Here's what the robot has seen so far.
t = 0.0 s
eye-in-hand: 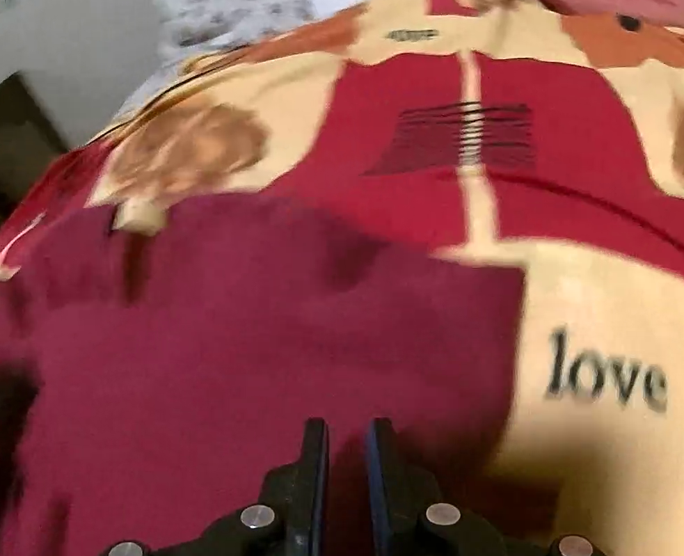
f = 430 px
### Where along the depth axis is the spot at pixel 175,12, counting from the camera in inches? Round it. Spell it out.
Thirty-one inches.

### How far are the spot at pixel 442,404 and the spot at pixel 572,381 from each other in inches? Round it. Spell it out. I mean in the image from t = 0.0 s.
Two inches.

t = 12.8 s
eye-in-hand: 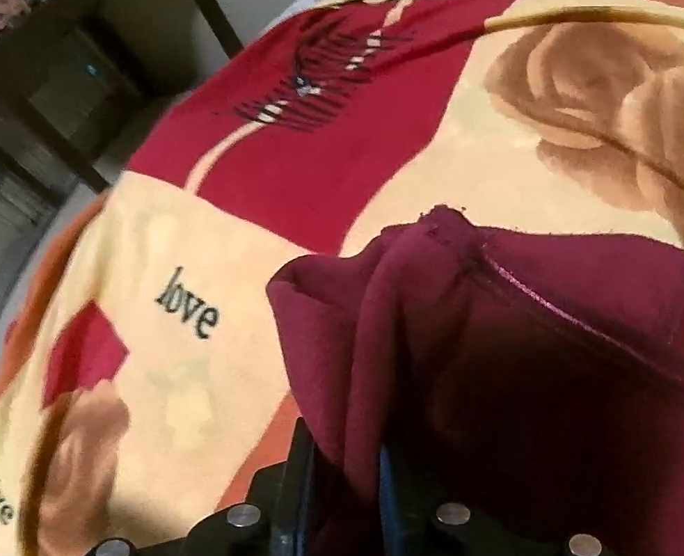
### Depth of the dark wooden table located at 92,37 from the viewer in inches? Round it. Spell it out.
Sixty-five inches.

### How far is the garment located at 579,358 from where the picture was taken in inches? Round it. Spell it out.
Four inches.

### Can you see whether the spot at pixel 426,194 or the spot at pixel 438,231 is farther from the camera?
The spot at pixel 426,194.

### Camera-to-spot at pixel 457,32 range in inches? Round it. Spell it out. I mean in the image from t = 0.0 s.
Fifteen inches.

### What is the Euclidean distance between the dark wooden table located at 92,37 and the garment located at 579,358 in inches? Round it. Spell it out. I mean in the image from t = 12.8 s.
Ninety-four inches.

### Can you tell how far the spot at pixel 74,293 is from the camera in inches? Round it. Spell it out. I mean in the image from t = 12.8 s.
Ten inches.

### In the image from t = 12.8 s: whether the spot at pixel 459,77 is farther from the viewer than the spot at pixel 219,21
Nope.

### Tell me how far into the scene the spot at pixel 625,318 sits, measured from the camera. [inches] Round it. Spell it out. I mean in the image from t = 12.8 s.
Four inches.

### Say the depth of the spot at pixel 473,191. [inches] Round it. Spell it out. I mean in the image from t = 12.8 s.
Seven inches.

